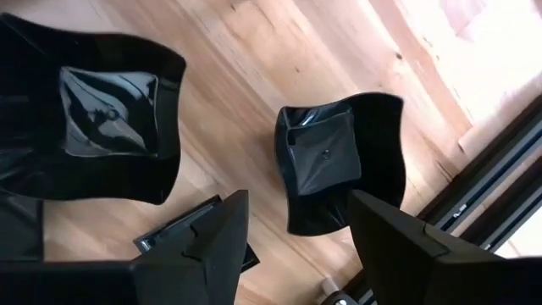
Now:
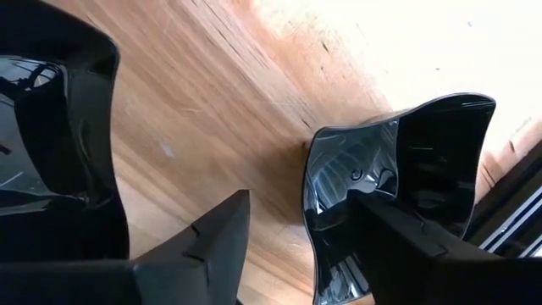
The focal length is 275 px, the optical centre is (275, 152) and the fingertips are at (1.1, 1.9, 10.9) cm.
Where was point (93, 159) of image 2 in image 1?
[161, 134]
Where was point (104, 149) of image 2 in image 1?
[171, 121]
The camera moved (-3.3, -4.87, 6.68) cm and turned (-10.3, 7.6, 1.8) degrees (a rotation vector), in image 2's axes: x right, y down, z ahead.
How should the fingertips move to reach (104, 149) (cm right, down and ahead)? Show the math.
Match in image 1: (171, 121)
Lens distortion: small
Corrected for the turn = (171, 121) rotated by (10.3, -7.6, -1.8) degrees = (120, 70)
Disparity in y = 70 − 149 = -79 px
Pixels from centre = 70 − 152 = -82 px
Depth = (focal length × move down − pixels from centre × move ahead) ÷ disparity = (275 × (-4.87) − (-82) × 6.68) ÷ (-79) = (-1339.25 − (-547.76)) ÷ (-79) = -791.49 ÷ (-79) = 10.0 cm
Right of the camera = (x − centre x) × depth ÷ focal length = (104 − 275) × 10.0 ÷ 275 = -6.2 cm
Down from the camera = (y − centre y) × depth ÷ focal length = (149 − 152) × 10.0 ÷ 275 = -0.1 cm
Offset = (right, down, depth) − fingertips = (-6.2, -0.1, 10.0) − (1.1, 1.9, 10.9) = (-7.3, -2.0, -0.9) cm
Between the fingers? no
